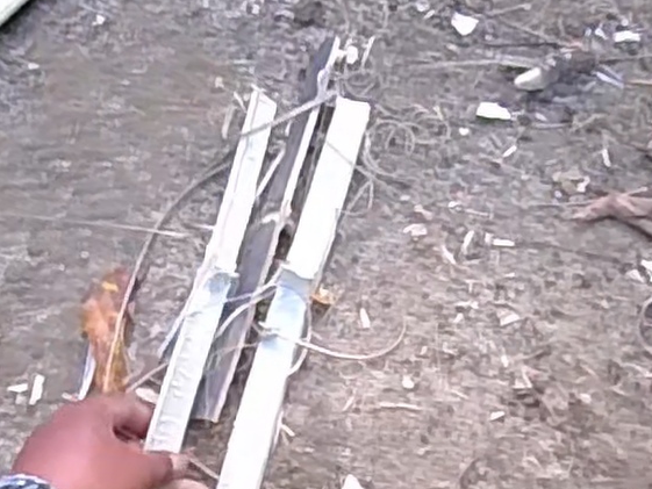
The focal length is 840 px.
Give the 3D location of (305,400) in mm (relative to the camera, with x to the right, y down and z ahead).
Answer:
(-15, 110, 591)

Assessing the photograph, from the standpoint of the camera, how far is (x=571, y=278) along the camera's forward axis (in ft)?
2.06

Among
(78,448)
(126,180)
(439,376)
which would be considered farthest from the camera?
(126,180)

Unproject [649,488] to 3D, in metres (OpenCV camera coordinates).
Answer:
(0.223, 0.168, 0.569)

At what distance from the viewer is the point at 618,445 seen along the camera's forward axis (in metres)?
0.58

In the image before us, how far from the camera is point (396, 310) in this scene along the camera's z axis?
62.1 cm

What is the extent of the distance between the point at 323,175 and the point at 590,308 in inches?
8.88

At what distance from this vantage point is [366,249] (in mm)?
642

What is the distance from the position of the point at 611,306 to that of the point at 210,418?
303 mm

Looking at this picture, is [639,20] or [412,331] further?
[639,20]

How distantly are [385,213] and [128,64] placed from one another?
25.3 cm

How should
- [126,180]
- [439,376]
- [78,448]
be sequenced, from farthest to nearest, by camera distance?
1. [126,180]
2. [439,376]
3. [78,448]

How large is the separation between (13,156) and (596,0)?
50.4 cm

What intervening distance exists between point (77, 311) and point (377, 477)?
24.9 cm

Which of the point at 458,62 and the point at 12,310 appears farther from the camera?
the point at 458,62

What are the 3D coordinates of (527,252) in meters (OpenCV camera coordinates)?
(0.153, 0.006, 0.637)

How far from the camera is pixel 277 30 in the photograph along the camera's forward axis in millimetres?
726

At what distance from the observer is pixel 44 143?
26.93 inches

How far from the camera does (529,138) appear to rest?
680 millimetres

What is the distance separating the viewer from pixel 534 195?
65.9 centimetres

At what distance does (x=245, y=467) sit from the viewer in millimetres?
567

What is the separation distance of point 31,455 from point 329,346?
21.6 centimetres

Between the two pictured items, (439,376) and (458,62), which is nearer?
(439,376)
